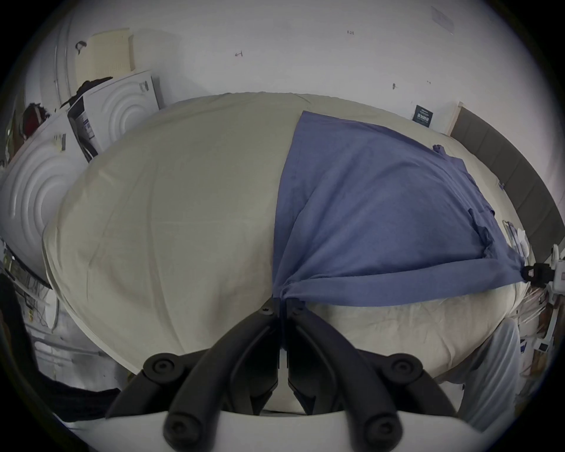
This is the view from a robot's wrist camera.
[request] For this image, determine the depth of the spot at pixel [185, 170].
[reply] 24.4 cm
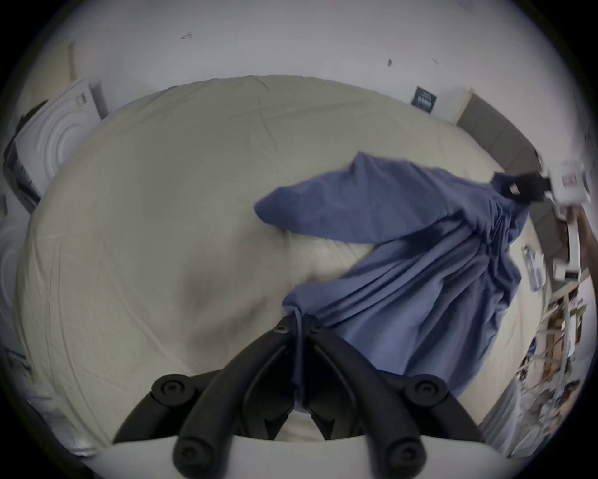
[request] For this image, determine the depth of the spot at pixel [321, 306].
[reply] 12.1 cm
